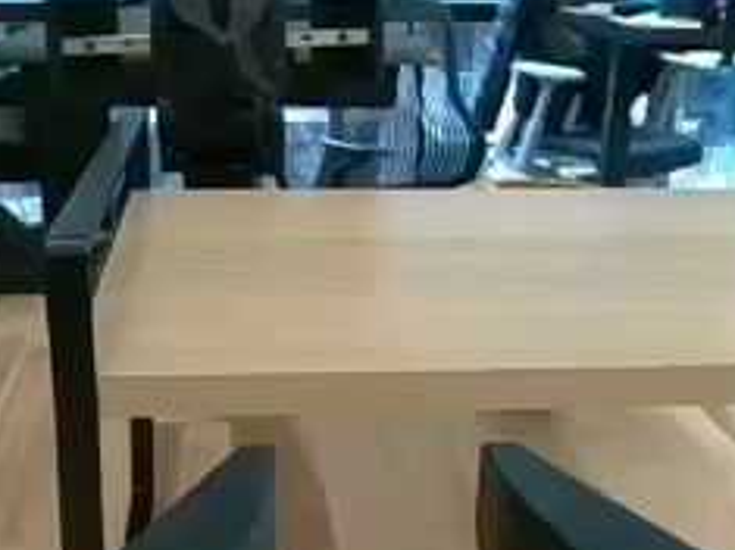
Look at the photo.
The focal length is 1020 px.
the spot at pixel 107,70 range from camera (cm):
55.7
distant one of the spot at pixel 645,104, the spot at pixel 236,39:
spot at pixel 645,104
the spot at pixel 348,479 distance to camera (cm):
49.6
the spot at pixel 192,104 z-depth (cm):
56.0
